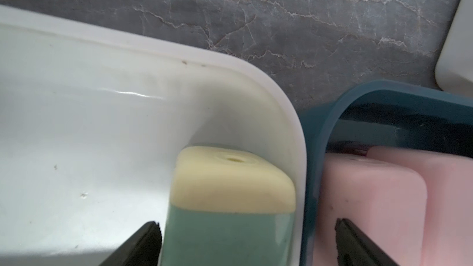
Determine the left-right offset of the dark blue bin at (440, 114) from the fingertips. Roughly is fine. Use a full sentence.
The lateral move that lines the hand up with the dark blue bin at (440, 114) is 160 millimetres to the right.

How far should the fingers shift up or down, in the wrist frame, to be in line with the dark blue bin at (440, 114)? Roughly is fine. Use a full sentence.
In the wrist view, the vertical jog that puts the tool tip in line with the dark blue bin at (440, 114) is 23 millimetres up.

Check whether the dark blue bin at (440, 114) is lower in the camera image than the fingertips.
No.

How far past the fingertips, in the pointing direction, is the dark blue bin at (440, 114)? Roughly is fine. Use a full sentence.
In the pointing direction, the distance still to close between the jaws and the dark blue bin at (440, 114) is 88 millimetres.

